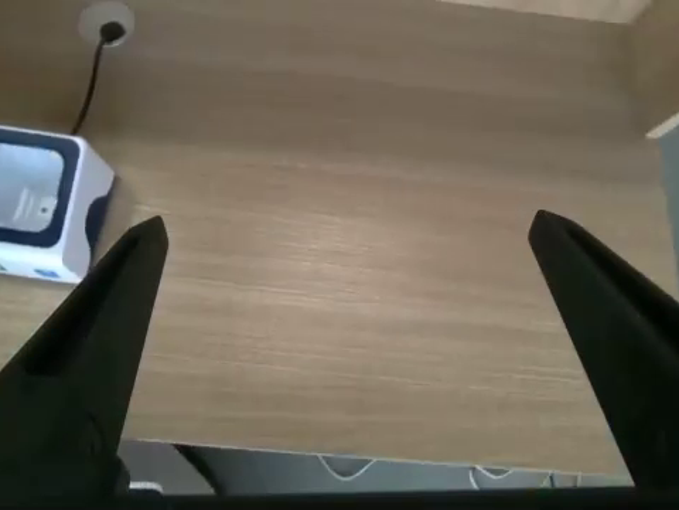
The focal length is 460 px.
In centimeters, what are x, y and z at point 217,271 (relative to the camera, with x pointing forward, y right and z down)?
(41.4, -11.1, 1.5)

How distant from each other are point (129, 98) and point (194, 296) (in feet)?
0.712

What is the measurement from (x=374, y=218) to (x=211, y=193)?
158 millimetres

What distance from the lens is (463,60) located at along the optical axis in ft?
1.700

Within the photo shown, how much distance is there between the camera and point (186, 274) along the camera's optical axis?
0.409 metres

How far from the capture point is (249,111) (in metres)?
0.465

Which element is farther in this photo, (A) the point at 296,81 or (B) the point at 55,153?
(A) the point at 296,81

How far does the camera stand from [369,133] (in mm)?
476

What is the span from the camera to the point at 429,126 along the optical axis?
48.7 centimetres

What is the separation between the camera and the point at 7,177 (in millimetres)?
349

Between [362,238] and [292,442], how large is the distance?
7.54 inches

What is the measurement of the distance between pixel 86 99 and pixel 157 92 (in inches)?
2.65

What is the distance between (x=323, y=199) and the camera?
0.448 metres

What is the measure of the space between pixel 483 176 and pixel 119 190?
1.170 feet

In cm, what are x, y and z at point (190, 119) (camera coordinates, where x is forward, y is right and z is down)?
(45.4, -15.0, -13.6)

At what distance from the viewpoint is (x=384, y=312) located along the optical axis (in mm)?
425

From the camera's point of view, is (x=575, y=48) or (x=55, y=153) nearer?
(x=55, y=153)

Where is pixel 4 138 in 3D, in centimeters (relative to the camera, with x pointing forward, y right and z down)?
(35.2, -26.8, -9.4)

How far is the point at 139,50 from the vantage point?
470mm

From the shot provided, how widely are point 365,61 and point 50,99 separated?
32.6 centimetres

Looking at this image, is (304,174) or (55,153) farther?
(304,174)
